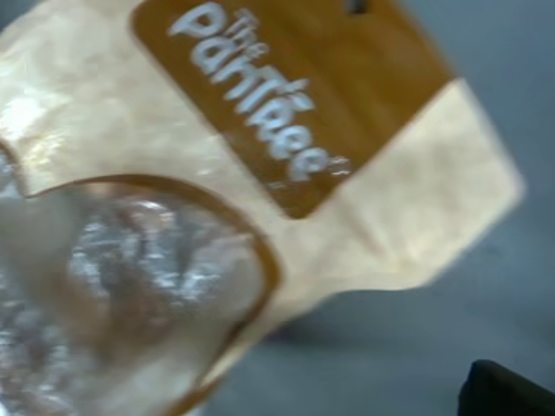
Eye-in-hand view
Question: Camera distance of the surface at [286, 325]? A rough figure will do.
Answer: Maybe 0.17 meters.

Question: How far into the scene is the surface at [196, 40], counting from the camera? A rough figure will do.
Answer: Roughly 0.13 meters.

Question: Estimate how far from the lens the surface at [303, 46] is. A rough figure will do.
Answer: Roughly 0.14 meters from the viewpoint.

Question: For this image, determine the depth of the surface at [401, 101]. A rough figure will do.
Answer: 0.14 meters, roughly.

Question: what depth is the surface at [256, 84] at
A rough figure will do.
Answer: The camera is 0.13 meters from the surface at [256, 84].

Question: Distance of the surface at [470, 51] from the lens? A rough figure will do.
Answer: Its depth is about 0.16 meters.

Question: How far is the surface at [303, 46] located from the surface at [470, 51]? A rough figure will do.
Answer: I'd say 0.05 meters.

